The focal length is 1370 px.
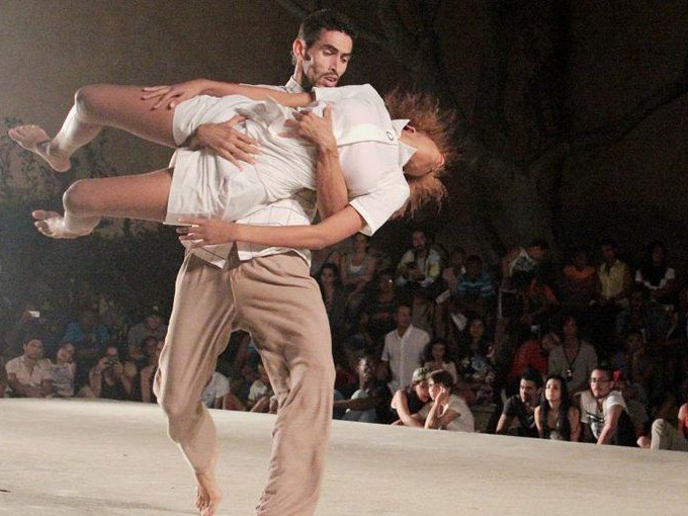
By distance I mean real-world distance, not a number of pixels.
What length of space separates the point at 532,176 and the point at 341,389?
2317 millimetres

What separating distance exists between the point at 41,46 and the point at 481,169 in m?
3.33

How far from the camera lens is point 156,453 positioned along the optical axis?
4681 millimetres

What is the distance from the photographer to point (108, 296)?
959cm

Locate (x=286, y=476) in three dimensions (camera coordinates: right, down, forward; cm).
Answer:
(-12, 44, 278)

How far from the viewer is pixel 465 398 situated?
6755 millimetres

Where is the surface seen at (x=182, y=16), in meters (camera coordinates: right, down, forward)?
(-1.19, -1.79, 10.17)

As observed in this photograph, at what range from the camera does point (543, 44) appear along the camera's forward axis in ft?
30.8

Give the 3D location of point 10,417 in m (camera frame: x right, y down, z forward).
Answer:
(-1.42, 0.68, 5.87)

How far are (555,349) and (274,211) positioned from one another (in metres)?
4.10

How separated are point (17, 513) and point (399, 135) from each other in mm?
1248

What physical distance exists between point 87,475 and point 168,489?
337mm

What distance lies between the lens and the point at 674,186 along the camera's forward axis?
8913mm

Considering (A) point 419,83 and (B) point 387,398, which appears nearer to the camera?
(B) point 387,398

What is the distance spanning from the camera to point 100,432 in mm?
5371

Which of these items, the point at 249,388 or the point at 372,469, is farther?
the point at 249,388

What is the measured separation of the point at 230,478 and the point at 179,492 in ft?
1.08

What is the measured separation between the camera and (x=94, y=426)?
5.63 metres

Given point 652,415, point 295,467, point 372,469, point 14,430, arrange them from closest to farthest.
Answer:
point 295,467 < point 372,469 < point 14,430 < point 652,415

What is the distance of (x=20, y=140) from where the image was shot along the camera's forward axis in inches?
139

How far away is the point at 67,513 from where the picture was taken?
10.6 ft

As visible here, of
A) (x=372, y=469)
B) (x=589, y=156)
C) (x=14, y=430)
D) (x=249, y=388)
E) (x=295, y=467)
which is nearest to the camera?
(x=295, y=467)
